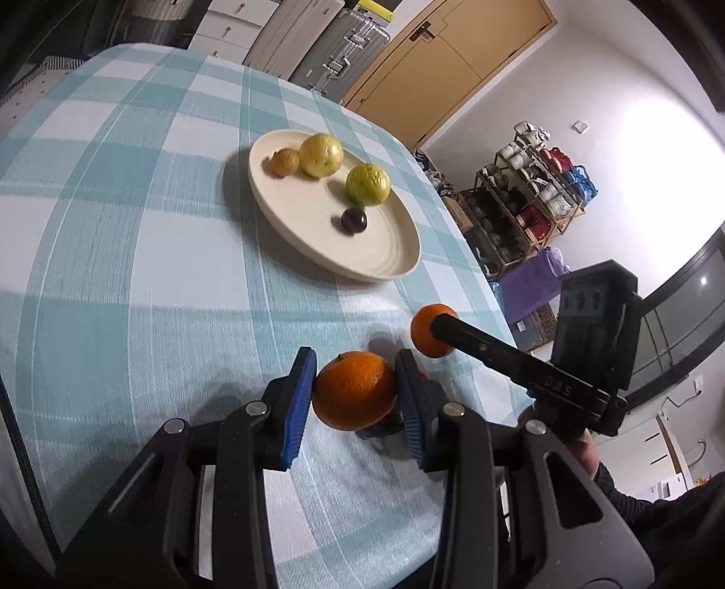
Of the wooden door at (453, 64) and the shoe rack at (530, 190), the camera is farther from the wooden door.
The depth at the dark plum at (354, 220) is 0.8 feet.
Seen from the camera, the small brown fruit at (286, 162) lies at a depth of 0.8 feet.
Of pixel (503, 192) and pixel (550, 206), the lower depth value goes to pixel (550, 206).
Pixel (407, 288) appears at a camera distance of 1.0 feet.
Of pixel (413, 125) and pixel (486, 359), the camera is closer to pixel (486, 359).
In camera coordinates, pixel (556, 289) has a depth of 4.2 feet.
The distance separating pixel (407, 288) and the shoe rack at (530, 190) is roughly 5.4 feet.
